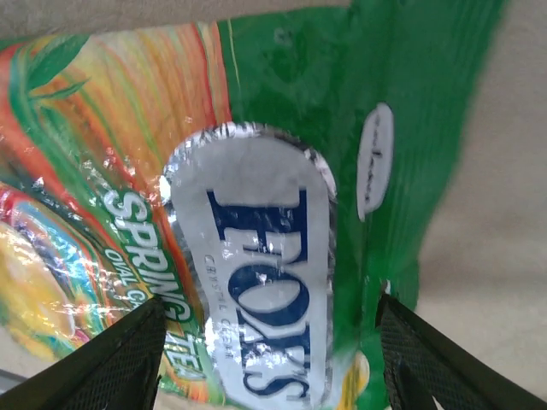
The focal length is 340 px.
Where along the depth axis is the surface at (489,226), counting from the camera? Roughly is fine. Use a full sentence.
The range from the camera to the surface at (489,226) is 8cm.
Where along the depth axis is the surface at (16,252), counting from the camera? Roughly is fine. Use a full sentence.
The range from the camera to the surface at (16,252) is 9cm.
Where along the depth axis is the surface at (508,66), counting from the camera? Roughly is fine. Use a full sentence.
The range from the camera to the surface at (508,66) is 6cm.
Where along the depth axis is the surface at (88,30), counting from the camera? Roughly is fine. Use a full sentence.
The range from the camera to the surface at (88,30) is 8cm.
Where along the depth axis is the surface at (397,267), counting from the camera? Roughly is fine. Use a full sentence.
The range from the camera to the surface at (397,267) is 9cm.
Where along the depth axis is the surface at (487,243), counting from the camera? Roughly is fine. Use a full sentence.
The range from the camera to the surface at (487,243) is 8cm.
